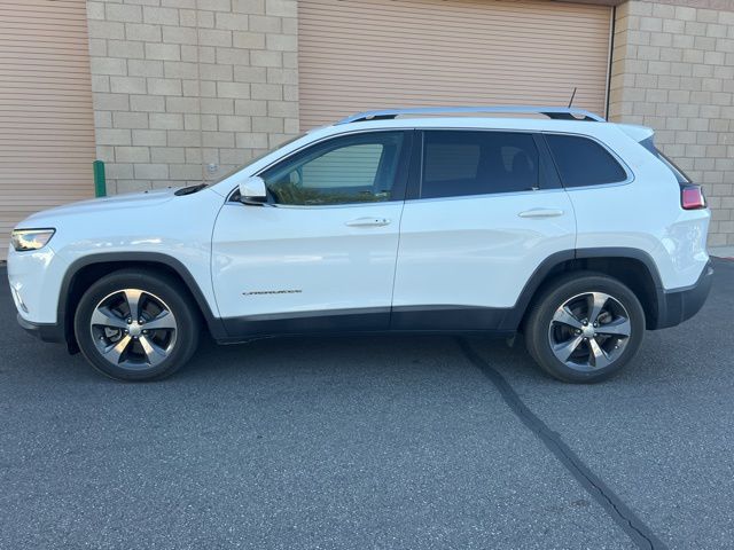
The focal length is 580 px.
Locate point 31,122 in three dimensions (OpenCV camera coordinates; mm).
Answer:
(-4690, -2140, 8094)

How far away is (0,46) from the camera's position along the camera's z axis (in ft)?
25.6

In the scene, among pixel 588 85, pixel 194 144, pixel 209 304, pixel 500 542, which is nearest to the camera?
pixel 500 542

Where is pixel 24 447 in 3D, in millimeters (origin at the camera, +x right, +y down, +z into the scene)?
(-1901, 958, 3215)

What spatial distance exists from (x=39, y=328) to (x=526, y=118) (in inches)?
148

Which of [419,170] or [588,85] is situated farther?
[588,85]

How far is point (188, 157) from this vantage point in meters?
8.31

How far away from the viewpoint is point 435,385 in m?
4.12

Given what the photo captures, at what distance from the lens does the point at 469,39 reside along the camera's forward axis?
9234 mm

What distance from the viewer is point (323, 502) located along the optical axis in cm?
274

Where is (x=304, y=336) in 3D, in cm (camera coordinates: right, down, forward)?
(-44, 43, 409)

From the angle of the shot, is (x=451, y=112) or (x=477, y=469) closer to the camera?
(x=477, y=469)

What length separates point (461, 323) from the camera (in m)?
4.11

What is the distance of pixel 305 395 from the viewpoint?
12.8ft

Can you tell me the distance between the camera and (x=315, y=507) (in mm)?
2703

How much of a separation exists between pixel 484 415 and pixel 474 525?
1.14 m

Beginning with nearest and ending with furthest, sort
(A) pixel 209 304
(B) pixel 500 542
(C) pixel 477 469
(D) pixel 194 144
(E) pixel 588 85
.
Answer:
(B) pixel 500 542 < (C) pixel 477 469 < (A) pixel 209 304 < (D) pixel 194 144 < (E) pixel 588 85

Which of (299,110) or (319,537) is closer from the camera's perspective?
(319,537)

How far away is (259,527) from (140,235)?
6.89ft

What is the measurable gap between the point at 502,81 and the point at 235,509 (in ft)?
28.1

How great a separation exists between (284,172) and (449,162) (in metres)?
1.15

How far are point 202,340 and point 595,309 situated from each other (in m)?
3.19

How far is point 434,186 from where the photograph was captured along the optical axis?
4008 mm
